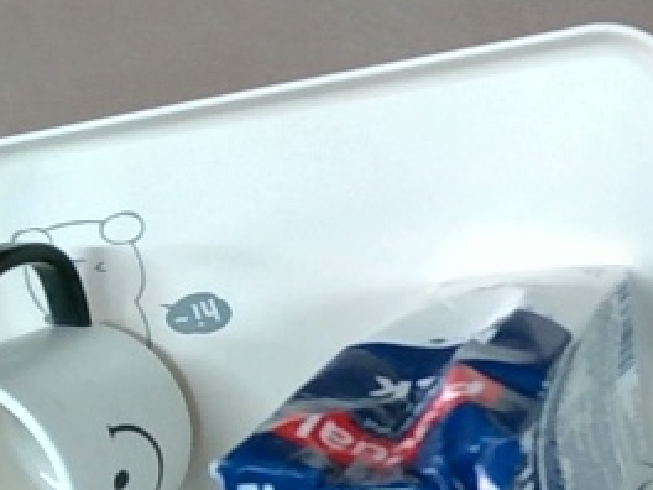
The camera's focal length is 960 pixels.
Q: Please estimate how far pixel x=649, y=25 lies from pixel x=587, y=142.
[A] 1.6 cm
[B] 4.4 cm
[C] 2.7 cm
[D] 1.0 cm
A: B
Q: Looking at this photo, is pixel x=127, y=280 or pixel x=607, y=194 farther from where the picture was taken?
[A] pixel x=607, y=194
[B] pixel x=127, y=280
A: B
Q: Depth to pixel x=258, y=310, please.
[A] 62.5 cm
[B] 38.1 cm
A: B
